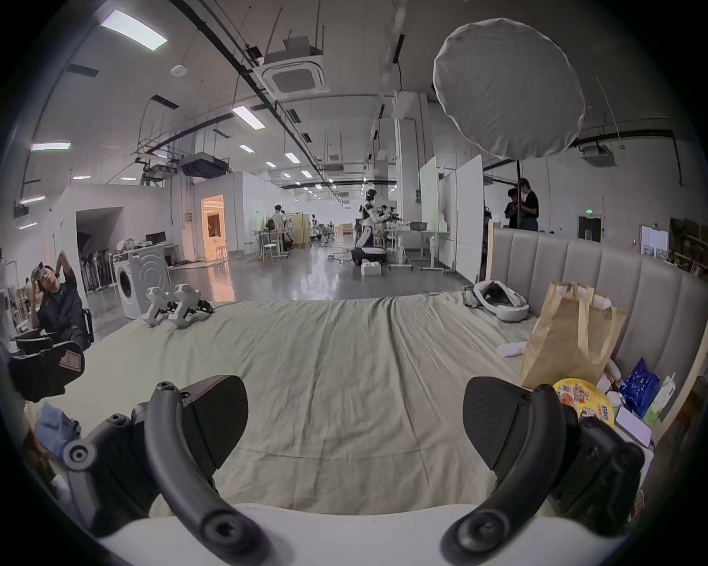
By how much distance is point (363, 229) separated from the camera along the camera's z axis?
4.248 meters

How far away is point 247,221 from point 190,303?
6578 mm

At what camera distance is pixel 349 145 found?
6.615 meters

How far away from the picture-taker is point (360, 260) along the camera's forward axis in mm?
4214

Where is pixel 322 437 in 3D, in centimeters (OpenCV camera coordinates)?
(-5.6, 27.8, 31.0)

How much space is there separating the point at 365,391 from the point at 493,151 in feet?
4.378

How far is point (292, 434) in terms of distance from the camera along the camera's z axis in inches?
12.30

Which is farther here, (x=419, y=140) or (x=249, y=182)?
(x=249, y=182)

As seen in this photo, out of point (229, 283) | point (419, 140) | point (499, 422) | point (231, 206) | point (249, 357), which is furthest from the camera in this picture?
point (231, 206)

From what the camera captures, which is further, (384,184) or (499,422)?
(384,184)

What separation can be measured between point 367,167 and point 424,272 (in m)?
5.087

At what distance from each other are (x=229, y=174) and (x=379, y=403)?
7875 millimetres

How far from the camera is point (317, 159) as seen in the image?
270.26 inches

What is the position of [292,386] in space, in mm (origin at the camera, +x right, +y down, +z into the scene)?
(-145, 242, 443)

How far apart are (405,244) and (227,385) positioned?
18.560 feet

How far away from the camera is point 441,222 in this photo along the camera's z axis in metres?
3.551

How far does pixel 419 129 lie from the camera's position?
494.6cm

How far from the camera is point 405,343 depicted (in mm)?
615

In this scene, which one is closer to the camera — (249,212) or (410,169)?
(410,169)

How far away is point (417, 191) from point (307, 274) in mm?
3893

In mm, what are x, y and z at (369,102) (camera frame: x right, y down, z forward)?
(466, -5381, 4743)

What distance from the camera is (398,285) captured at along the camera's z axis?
3041 millimetres

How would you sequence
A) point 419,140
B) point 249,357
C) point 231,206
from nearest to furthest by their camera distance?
point 249,357 → point 419,140 → point 231,206
